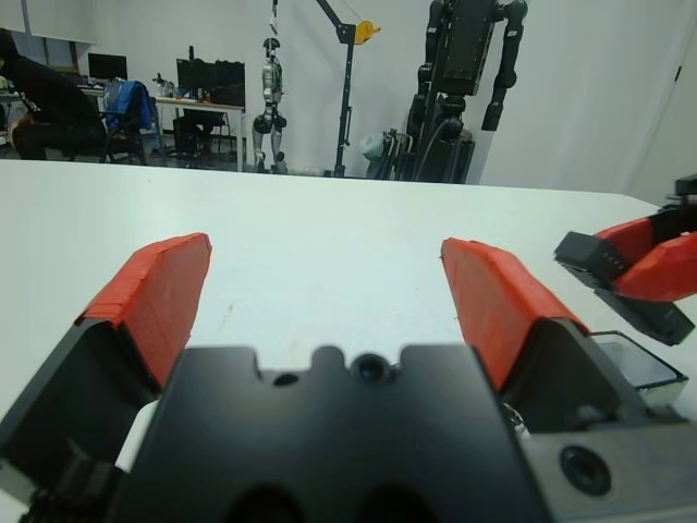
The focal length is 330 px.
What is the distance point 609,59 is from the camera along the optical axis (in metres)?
1.846
